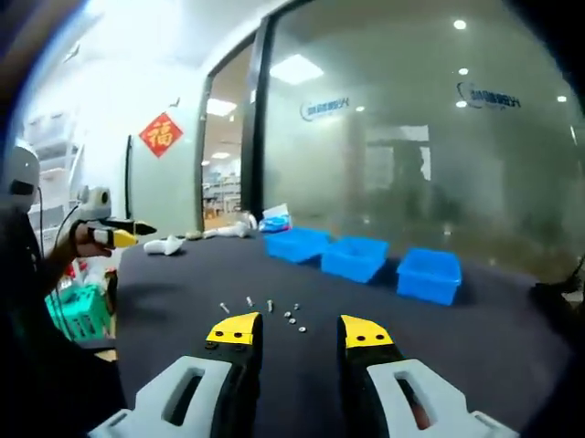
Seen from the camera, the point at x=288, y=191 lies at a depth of 34 inches.
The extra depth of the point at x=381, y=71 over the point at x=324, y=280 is 4 inches.
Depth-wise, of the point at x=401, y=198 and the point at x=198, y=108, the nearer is the point at x=401, y=198.
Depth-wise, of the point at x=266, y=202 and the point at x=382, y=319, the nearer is the point at x=382, y=319.
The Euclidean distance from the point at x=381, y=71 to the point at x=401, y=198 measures 19 inches.
